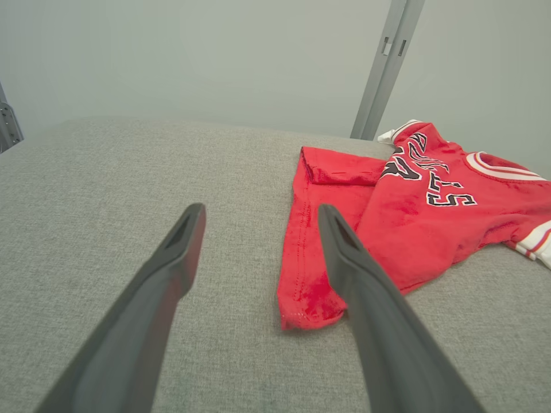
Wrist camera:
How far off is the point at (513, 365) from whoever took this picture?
I'd say 19.4 centimetres.
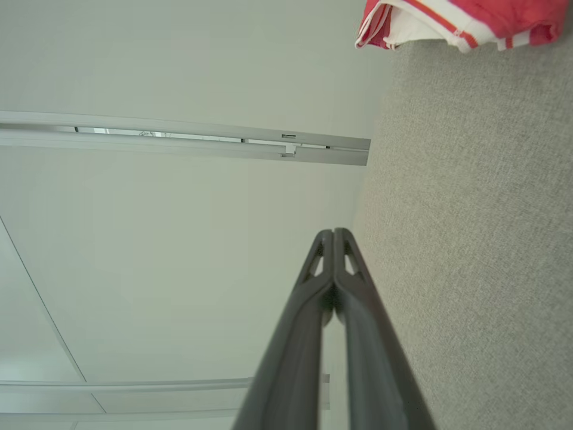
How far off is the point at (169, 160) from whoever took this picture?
I'd say 68.4 centimetres.
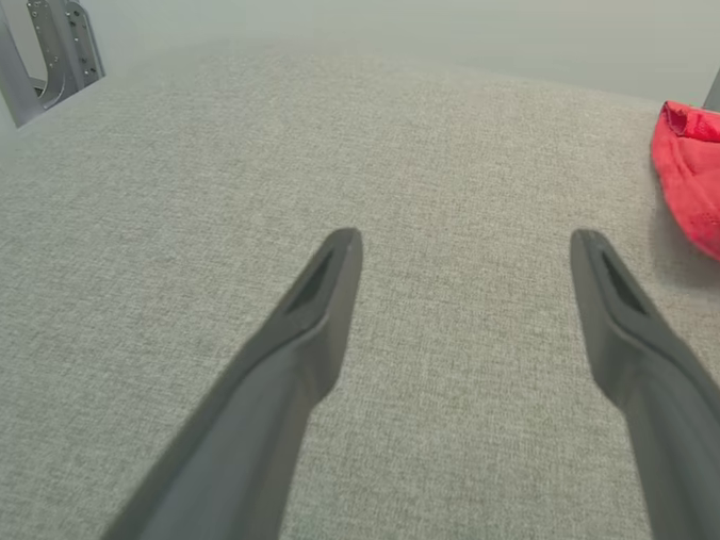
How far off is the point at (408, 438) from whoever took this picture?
I'd say 18.6 centimetres.
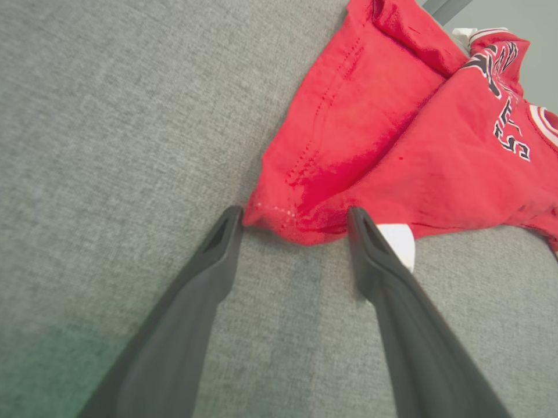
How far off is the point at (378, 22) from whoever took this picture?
I'd say 17.8 centimetres.
